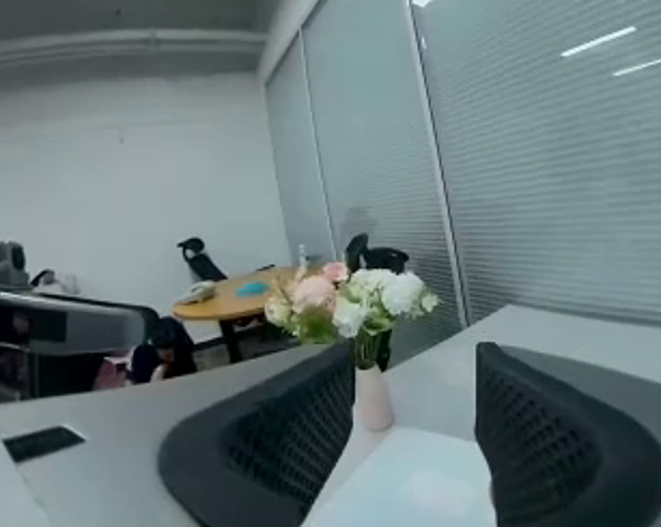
Measured from the camera, pixel (326, 336) is 0.58m away.
Relative to the camera, pixel (371, 478) sits at a depth of 0.49m.
Comparing how far pixel (224, 315) and pixel (209, 179) are from the camera, the nearer is pixel (224, 315).
When pixel (507, 112) and pixel (207, 241) are compared by distance to the camera, the closer is pixel (507, 112).
Along the camera's viewing axis, pixel (285, 211) is 3.11m out.
